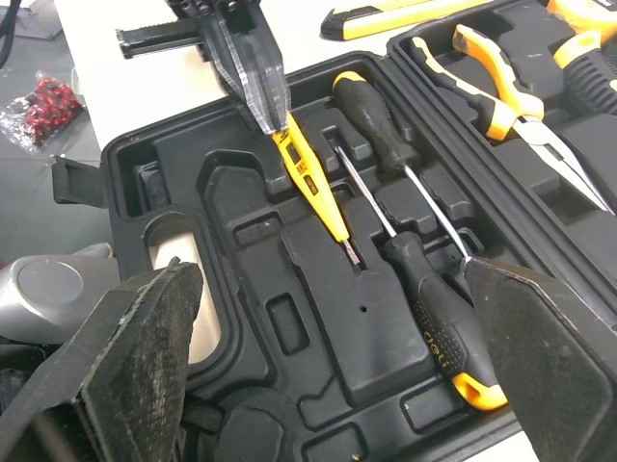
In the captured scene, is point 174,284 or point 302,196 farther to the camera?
point 302,196

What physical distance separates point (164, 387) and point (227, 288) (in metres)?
0.112

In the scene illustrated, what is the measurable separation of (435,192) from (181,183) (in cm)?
14.6

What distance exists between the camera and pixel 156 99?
29.6 centimetres

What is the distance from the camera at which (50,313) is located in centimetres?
33.4

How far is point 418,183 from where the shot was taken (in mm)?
210

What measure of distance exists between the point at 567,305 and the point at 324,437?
0.417 ft

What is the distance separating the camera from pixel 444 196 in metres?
0.205

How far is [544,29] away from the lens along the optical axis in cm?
25.6

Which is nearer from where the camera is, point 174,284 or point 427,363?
point 174,284

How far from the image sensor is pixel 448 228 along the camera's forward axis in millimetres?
196

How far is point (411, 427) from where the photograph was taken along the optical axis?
160 mm

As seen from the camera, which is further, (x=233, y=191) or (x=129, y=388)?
(x=233, y=191)

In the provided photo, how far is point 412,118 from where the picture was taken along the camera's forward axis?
227 mm

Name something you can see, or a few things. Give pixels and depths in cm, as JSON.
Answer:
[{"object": "yellow tester screwdriver", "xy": [314, 182], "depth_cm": 21.0}]

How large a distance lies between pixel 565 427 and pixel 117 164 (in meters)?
0.240

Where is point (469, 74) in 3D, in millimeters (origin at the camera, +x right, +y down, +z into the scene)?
(104, -104, 246)

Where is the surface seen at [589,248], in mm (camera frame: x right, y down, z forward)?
(135, 8, 182)
